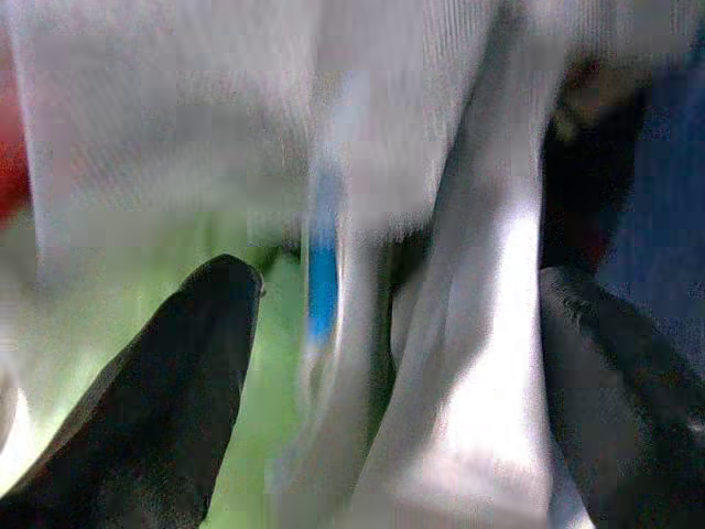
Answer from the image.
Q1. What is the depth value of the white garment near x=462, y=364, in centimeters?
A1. 8.8 centimeters

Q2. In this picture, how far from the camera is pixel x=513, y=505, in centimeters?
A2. 8.7 centimeters

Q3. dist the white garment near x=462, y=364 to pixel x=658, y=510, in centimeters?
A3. 3.6 centimeters

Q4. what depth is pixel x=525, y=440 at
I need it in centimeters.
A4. 8.6 centimeters

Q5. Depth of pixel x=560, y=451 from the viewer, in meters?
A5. 0.087 meters

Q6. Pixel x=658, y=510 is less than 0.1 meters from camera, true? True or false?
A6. True

